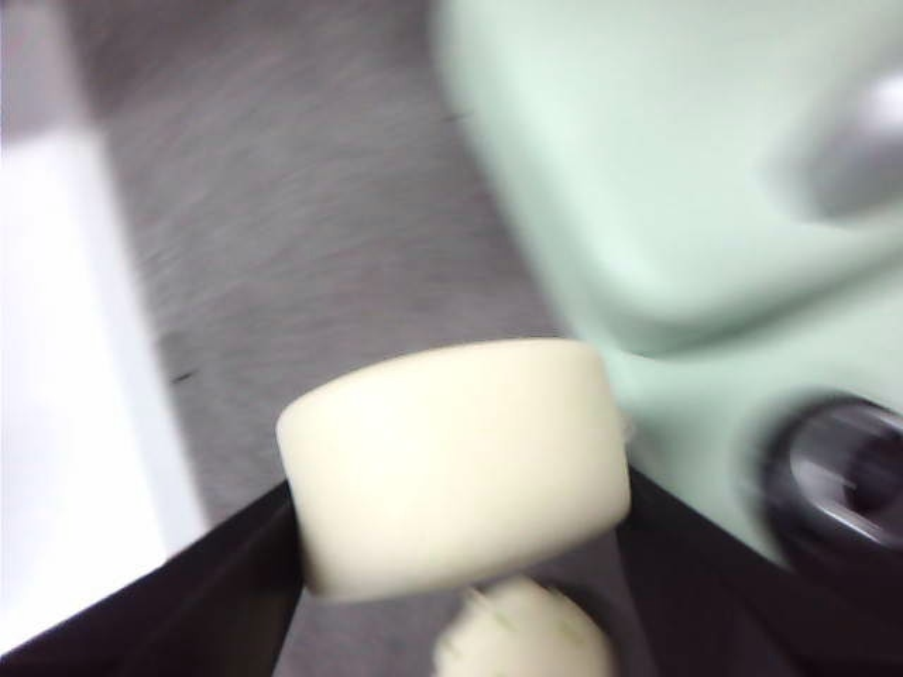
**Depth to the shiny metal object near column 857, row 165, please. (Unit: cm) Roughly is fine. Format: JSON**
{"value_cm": 14}

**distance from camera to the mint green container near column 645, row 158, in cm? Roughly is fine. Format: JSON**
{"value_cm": 17}

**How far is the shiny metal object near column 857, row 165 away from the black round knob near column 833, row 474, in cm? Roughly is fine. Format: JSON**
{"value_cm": 7}

